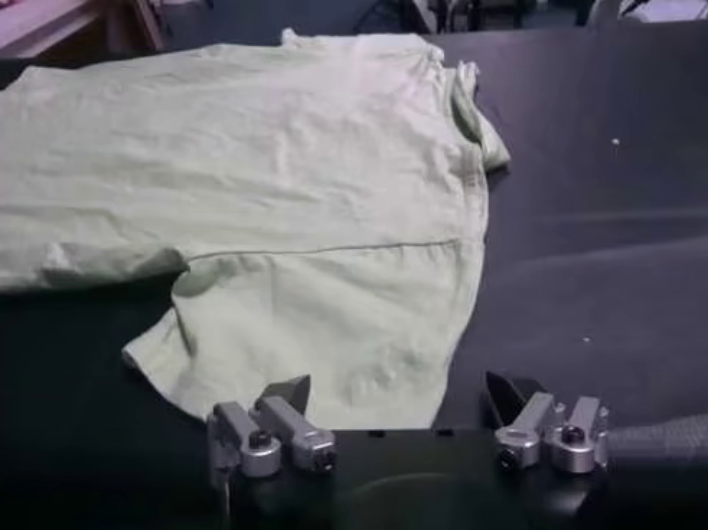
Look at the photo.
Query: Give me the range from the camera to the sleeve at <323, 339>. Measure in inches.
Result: About 10 inches
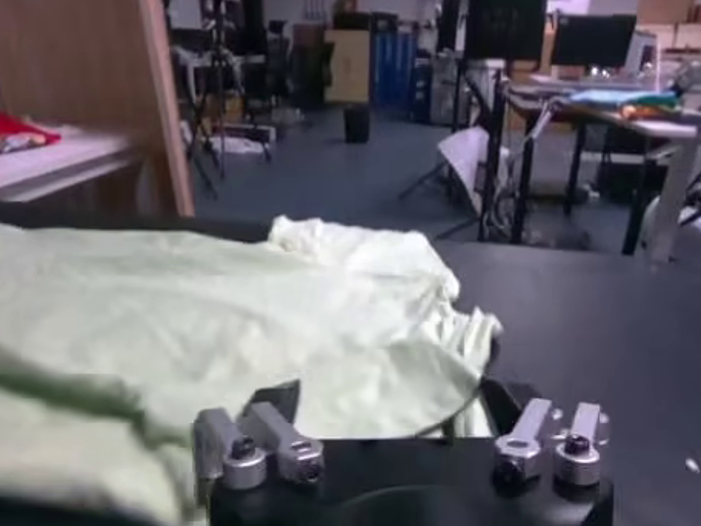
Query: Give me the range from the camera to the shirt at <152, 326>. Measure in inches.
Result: About 15 inches
